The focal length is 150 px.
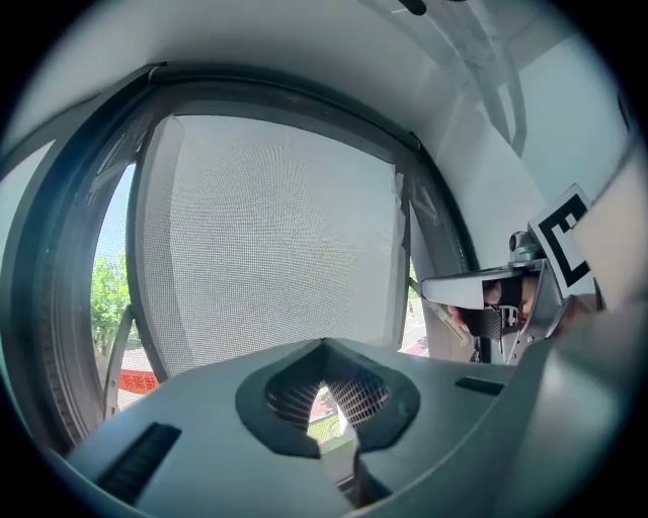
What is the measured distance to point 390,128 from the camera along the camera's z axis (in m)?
0.383

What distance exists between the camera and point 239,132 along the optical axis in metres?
0.289

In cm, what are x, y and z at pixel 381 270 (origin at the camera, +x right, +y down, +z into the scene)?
(19.8, 4.3, 51.2)

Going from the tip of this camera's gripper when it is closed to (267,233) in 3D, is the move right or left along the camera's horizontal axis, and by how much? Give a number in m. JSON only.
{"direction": "left", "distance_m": 0.140}

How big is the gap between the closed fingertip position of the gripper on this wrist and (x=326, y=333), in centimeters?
36.0

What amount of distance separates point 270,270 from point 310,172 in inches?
11.06

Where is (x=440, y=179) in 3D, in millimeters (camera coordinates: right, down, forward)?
(404, -273, 419)

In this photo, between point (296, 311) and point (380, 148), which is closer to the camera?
point (296, 311)

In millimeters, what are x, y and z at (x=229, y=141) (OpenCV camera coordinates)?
(-230, -285, 281)

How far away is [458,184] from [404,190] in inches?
7.54

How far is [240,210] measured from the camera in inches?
12.25

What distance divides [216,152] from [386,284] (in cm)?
64.3

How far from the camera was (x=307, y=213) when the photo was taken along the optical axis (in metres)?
0.386

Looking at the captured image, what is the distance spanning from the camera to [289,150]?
1.158 feet

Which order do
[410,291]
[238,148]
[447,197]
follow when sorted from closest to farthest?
[238,148] < [447,197] < [410,291]

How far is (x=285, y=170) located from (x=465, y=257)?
56.6 centimetres

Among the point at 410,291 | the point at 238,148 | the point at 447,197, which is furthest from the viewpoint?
the point at 410,291

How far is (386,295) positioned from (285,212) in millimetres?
444

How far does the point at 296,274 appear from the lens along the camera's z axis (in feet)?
1.243

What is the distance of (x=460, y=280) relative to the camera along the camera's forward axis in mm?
119

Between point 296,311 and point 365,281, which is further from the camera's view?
point 365,281

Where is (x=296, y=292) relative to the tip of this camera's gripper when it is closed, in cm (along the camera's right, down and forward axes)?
(-8.0, 3.5, 27.0)

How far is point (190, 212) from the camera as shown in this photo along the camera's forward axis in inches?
10.24

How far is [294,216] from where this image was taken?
37.1cm

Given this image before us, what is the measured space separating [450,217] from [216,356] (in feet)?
2.509

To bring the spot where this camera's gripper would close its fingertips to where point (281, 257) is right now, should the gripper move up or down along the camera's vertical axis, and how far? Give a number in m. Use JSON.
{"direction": "up", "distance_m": 0.055}

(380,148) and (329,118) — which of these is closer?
(329,118)
